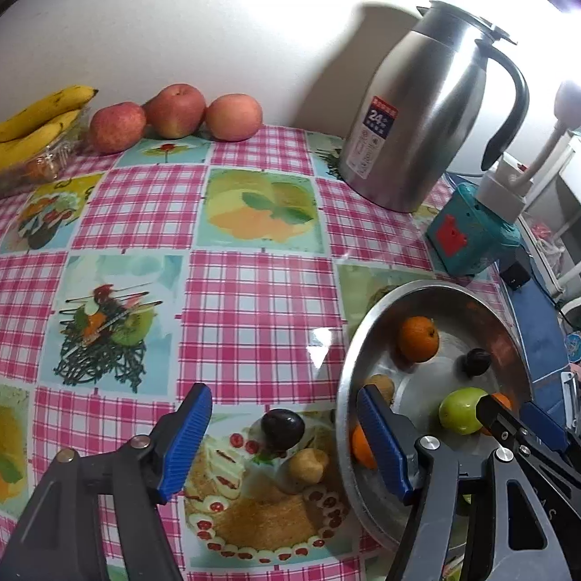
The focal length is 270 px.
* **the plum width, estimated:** 2.7 cm
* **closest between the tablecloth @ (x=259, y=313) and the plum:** The plum
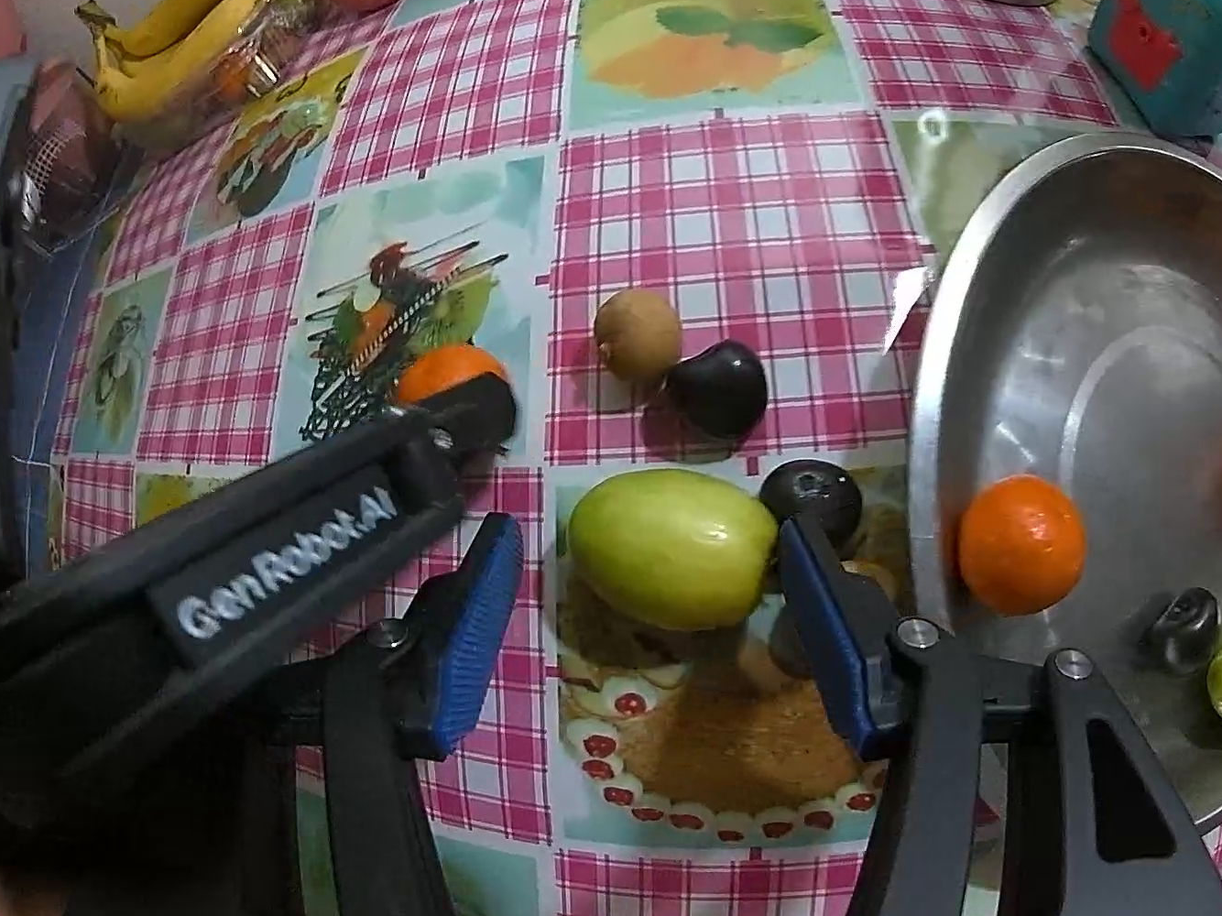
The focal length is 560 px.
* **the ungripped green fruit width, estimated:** 4.9 cm
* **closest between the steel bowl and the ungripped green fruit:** The ungripped green fruit
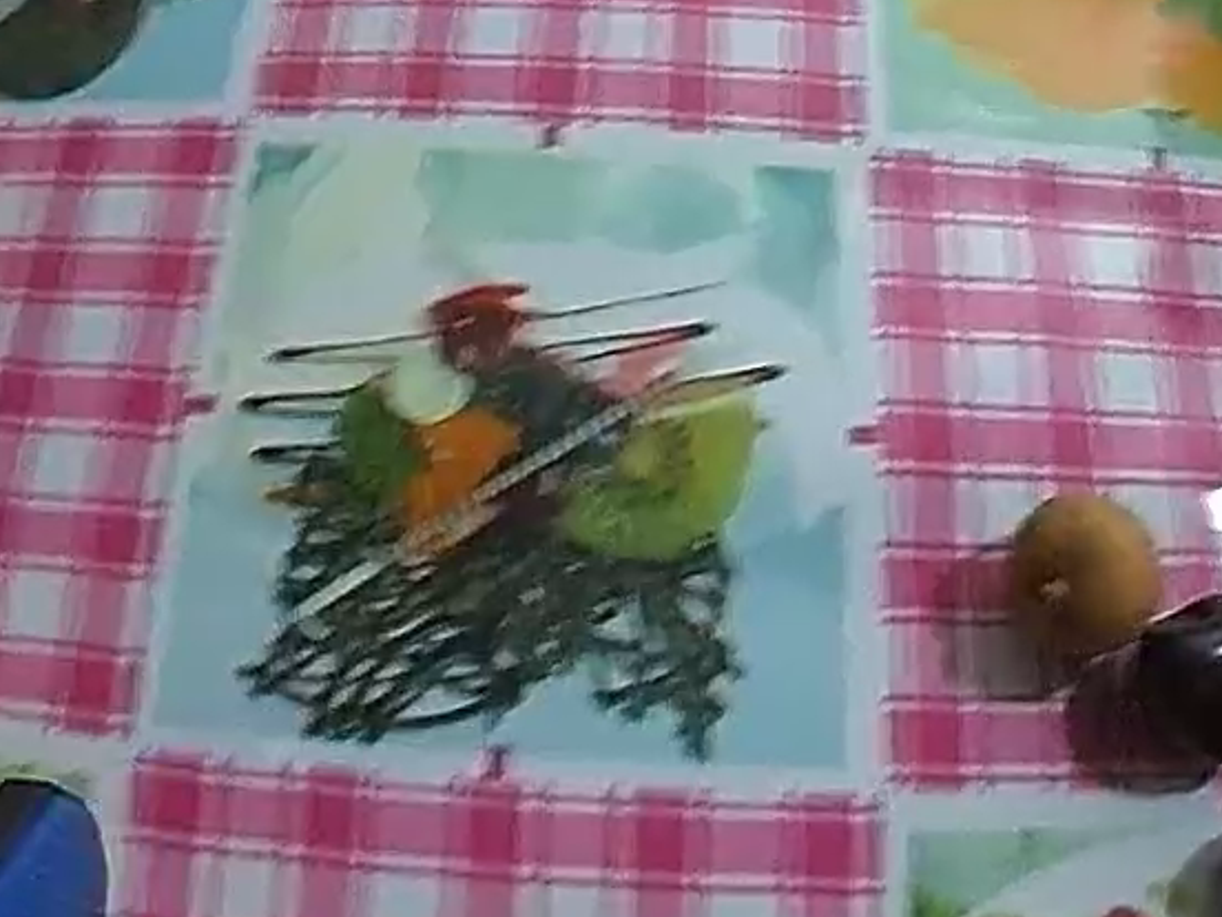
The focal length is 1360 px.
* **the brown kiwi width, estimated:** 2.6 cm
